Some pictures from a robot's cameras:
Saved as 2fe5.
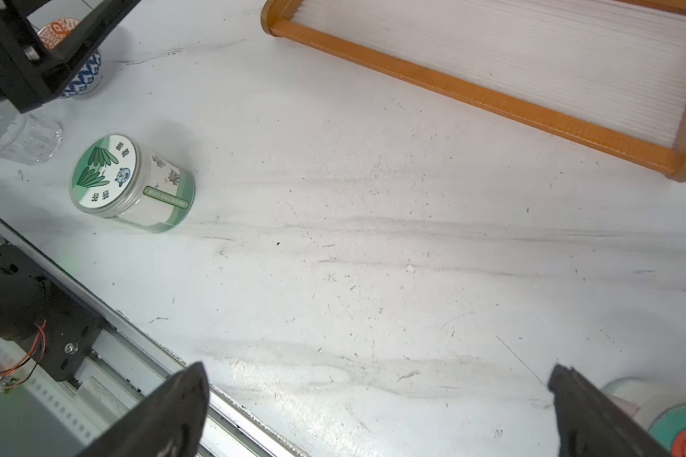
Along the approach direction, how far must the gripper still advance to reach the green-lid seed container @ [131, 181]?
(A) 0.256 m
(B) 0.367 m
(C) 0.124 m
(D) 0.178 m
(A) 0.256 m
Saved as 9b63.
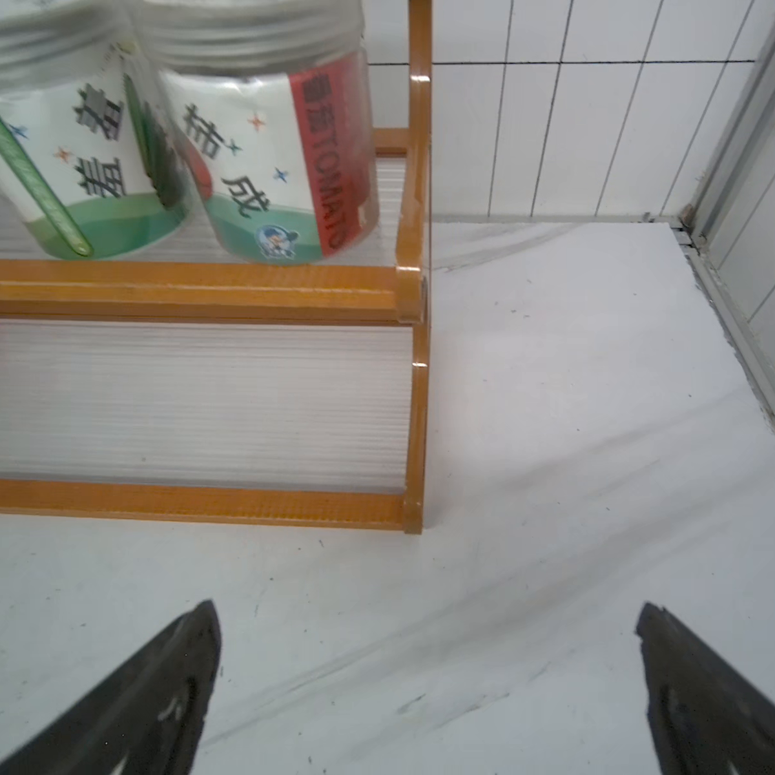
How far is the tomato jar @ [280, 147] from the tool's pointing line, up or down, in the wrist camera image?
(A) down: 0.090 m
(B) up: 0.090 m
(B) up: 0.090 m
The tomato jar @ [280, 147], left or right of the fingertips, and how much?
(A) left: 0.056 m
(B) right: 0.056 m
(A) left: 0.056 m
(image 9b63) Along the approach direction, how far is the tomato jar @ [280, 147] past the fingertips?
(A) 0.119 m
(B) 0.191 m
(A) 0.119 m
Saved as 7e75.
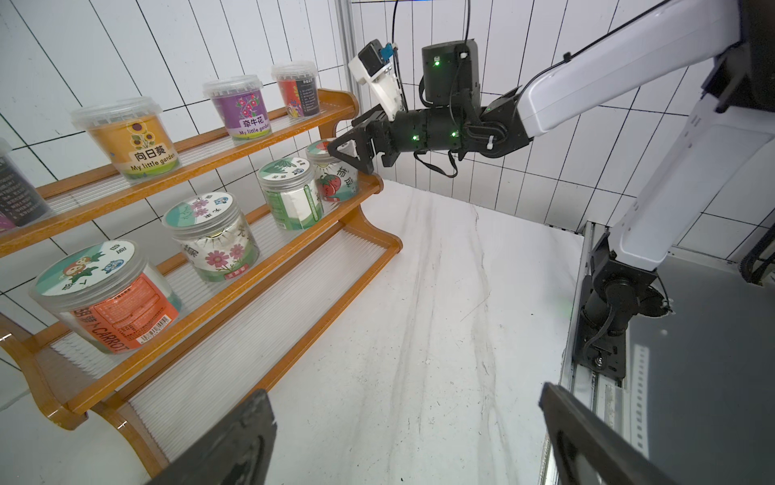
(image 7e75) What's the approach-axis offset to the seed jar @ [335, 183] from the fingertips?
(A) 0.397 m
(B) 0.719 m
(A) 0.397 m
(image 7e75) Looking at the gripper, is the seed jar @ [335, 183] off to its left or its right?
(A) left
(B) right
(A) left
